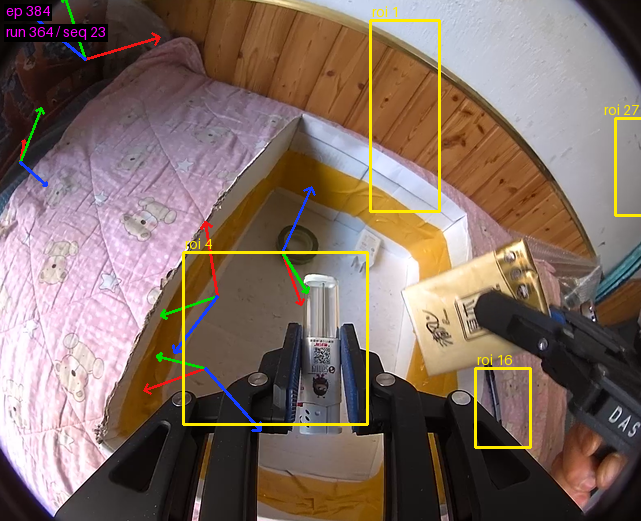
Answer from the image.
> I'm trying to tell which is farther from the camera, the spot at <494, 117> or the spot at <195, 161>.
spot at <494, 117>
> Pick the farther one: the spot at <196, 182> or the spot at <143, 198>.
spot at <196, 182>
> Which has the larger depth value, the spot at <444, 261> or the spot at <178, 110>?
spot at <178, 110>
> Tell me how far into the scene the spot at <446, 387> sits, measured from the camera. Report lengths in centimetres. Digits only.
18.0
